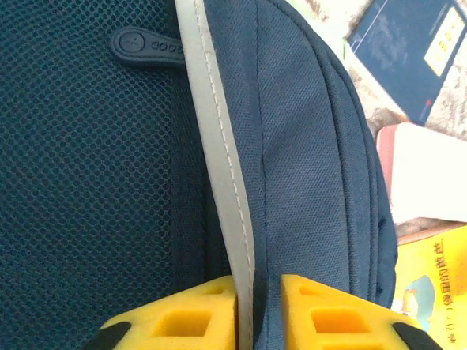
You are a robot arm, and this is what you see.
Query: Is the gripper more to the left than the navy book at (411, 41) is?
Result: Yes
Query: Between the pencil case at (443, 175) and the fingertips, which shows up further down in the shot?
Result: The fingertips
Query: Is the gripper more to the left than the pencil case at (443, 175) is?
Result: Yes
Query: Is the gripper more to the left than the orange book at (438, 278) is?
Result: Yes
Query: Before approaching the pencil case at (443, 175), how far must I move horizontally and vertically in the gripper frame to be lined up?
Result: 198mm to the right, 72mm down
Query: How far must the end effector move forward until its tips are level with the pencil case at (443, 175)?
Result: 227mm
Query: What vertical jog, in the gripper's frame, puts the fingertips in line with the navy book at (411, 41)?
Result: 55mm up
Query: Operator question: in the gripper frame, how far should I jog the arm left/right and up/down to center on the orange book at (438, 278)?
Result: 198mm to the right, 175mm down
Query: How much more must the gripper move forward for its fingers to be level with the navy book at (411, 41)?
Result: 303mm
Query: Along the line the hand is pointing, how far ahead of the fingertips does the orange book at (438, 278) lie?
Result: 184mm
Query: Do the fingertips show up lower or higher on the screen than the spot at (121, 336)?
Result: Higher
